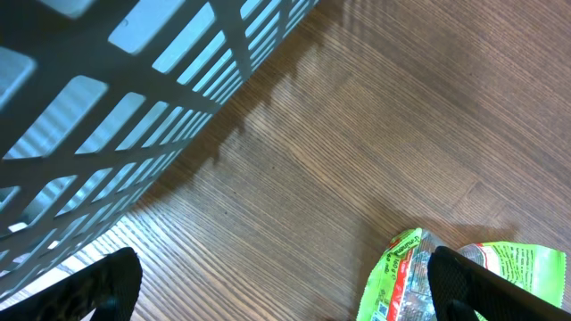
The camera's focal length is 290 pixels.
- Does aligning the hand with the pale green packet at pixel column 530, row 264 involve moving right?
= yep
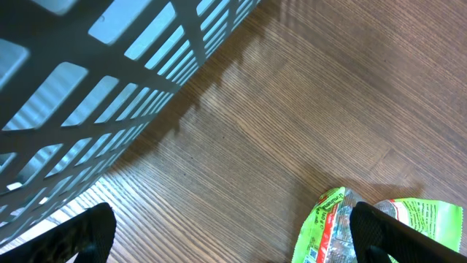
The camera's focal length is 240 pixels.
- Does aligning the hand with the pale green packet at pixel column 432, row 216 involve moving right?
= yep
